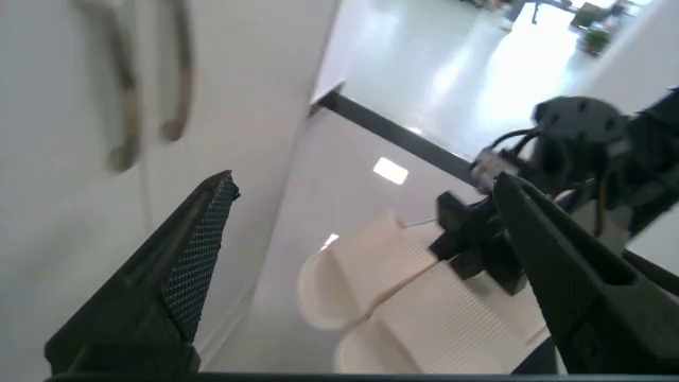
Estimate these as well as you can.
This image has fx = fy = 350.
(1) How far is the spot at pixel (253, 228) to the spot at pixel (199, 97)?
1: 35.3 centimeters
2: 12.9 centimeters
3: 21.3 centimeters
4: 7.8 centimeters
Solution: 3
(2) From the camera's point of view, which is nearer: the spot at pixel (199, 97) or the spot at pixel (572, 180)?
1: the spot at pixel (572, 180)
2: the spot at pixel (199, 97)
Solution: 2
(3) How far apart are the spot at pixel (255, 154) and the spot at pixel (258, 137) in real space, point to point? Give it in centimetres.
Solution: 1.7 centimeters
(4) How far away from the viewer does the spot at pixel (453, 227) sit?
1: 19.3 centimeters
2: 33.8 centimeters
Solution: 2
